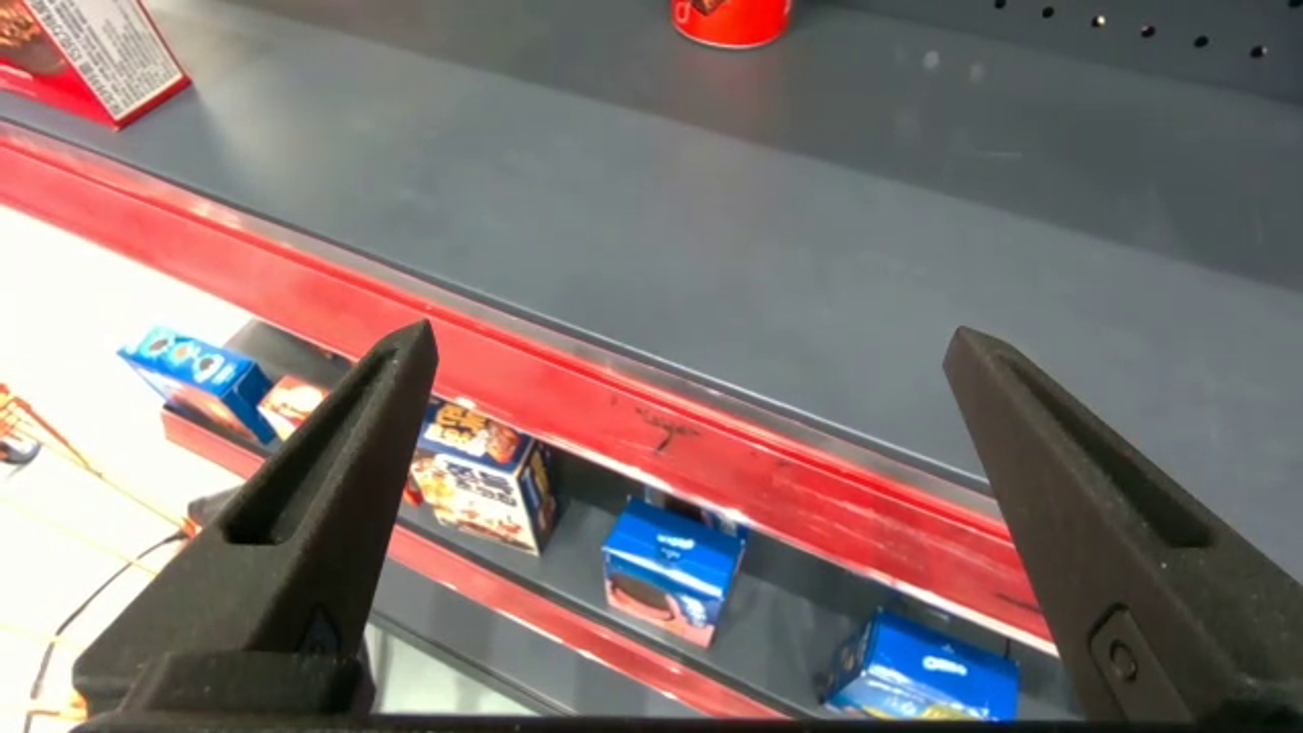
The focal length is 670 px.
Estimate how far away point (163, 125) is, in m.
0.334
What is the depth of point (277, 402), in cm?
62.4
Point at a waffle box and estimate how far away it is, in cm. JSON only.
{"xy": [210, 379], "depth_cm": 63.1}
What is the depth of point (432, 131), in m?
0.337
